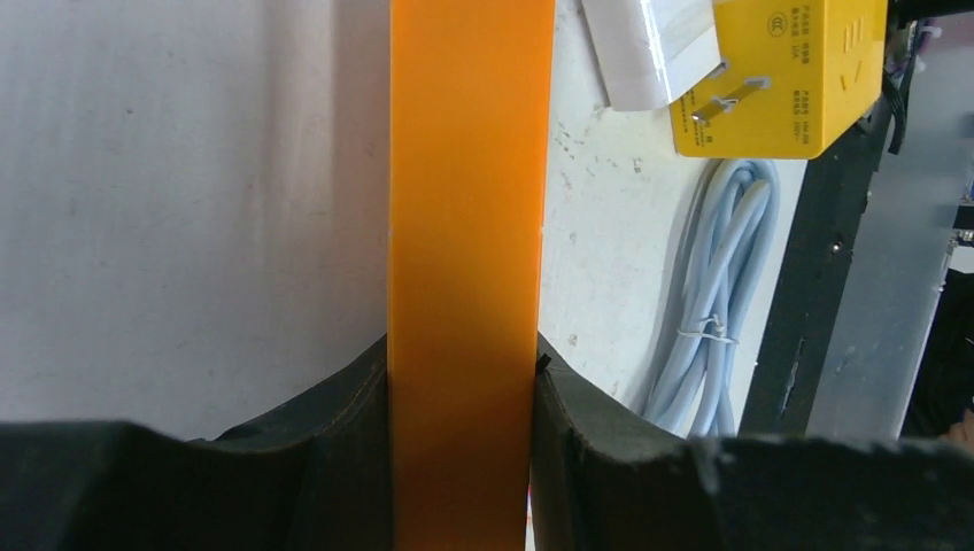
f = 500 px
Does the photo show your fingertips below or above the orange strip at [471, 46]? below
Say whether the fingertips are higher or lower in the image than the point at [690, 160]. lower
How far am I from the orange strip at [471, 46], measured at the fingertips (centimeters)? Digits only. 8
